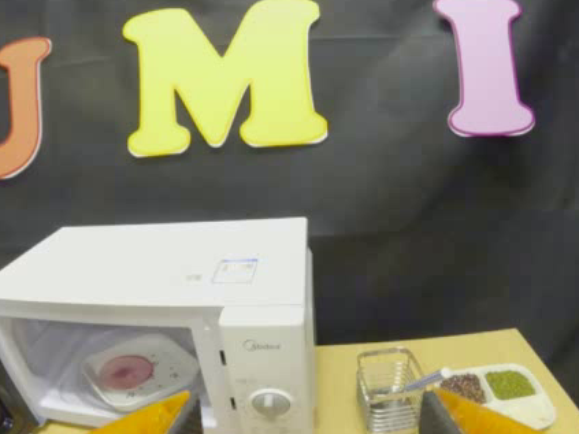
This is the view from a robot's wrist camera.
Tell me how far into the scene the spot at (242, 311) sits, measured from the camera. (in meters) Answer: 0.392 meters.
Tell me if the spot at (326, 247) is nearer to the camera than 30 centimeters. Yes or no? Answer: No.
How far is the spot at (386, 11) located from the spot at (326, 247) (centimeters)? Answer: 48.6 centimeters.
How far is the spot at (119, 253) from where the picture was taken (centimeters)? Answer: 54.4 centimeters.
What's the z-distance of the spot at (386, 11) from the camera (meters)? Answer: 0.654 meters.
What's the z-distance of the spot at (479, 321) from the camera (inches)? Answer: 31.8 inches.
